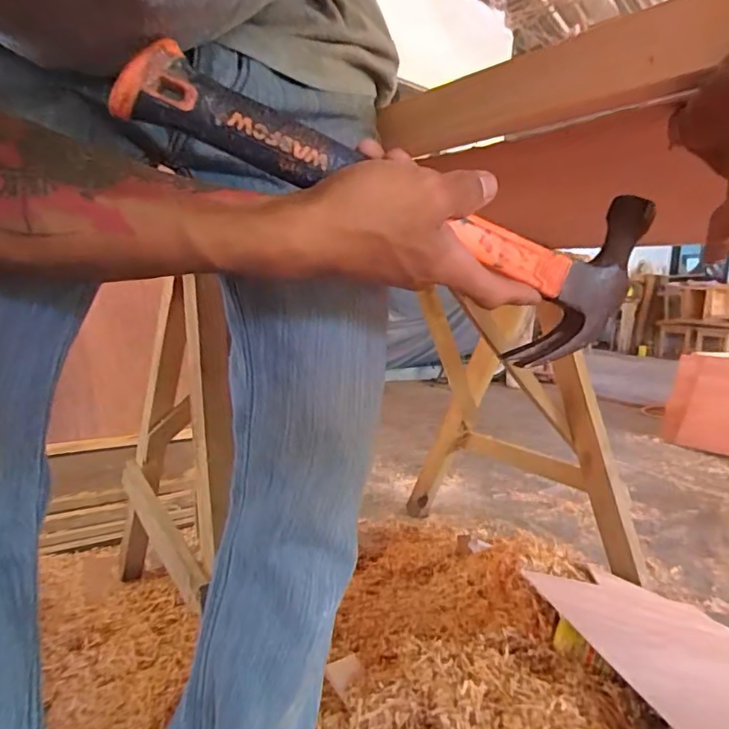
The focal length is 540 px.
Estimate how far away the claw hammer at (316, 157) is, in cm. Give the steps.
Edge pixels: (107, 108), (629, 285)
Actual span across the line of sight ~ 32.2 cm
Span in the image = sqrt((629 - 107)**2 + (285 - 108)**2) = 551 px
Distance = focal length * actual span / span in the image = 540 * 32.2 / 551 = 31.6 cm
